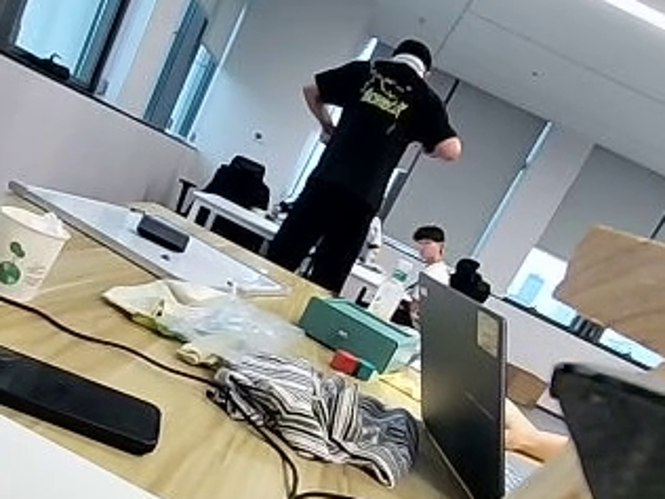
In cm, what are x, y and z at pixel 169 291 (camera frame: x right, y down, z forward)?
(-23.1, 5.9, 88.1)

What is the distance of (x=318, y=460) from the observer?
2.038 feet

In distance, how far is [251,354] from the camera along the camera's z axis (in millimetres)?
772

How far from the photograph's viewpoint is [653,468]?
0.246 ft

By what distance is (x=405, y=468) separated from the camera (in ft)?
2.324

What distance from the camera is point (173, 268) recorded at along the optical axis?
1.047m

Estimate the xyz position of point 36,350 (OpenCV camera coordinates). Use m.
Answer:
(-0.267, 0.091, 0.540)

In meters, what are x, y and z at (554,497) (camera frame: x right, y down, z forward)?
(0.066, 0.076, 0.200)

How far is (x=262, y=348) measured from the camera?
85.1 cm

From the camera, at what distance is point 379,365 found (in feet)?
3.534

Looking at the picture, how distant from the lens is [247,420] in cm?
62.2

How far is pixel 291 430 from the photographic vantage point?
63.8 cm
